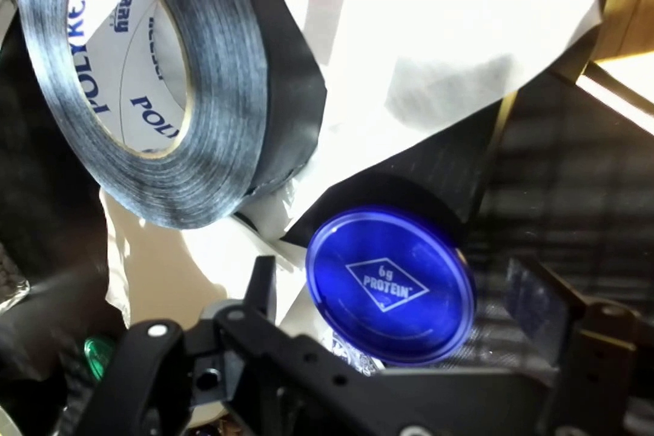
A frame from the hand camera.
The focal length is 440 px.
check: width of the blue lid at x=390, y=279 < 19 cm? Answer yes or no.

Yes

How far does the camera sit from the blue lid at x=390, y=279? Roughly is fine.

22 cm

